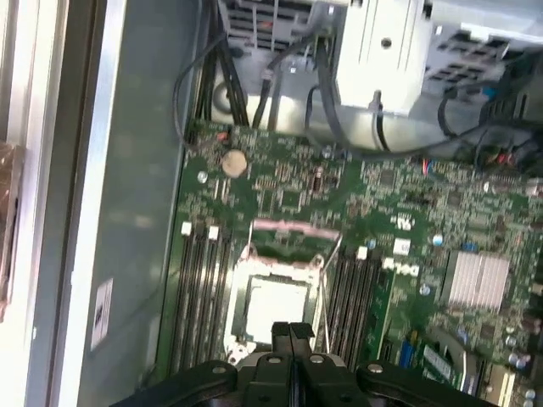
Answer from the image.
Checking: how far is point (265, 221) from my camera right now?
Somewhere near 27.5 cm.

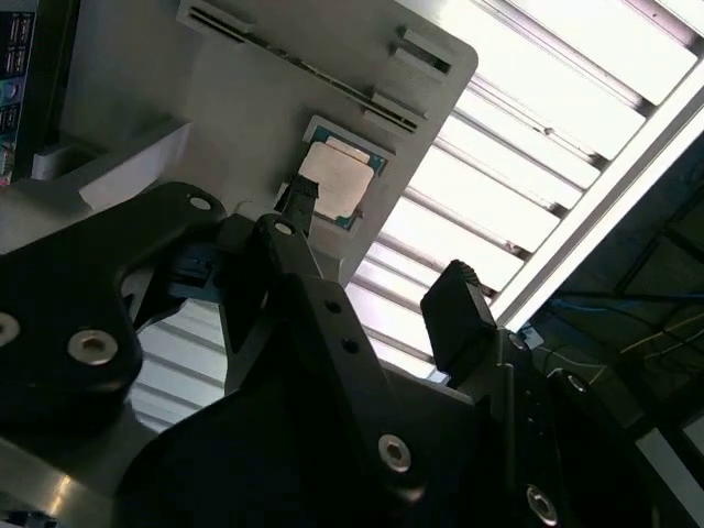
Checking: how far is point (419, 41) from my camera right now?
Somewhere near 22.7 cm.

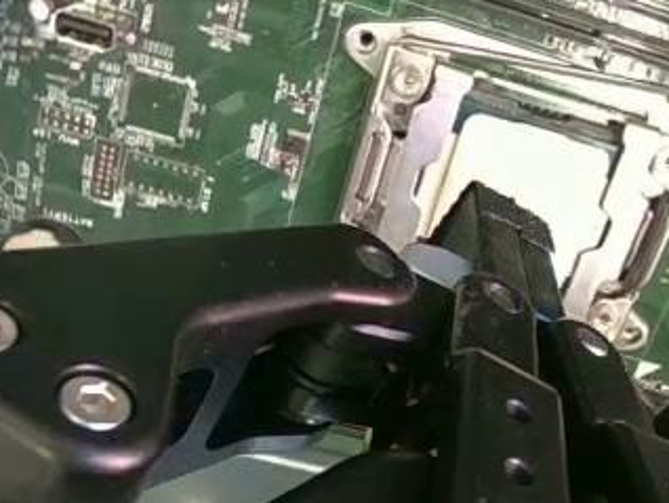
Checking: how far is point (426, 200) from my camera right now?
Somewhere near 21.5 cm.

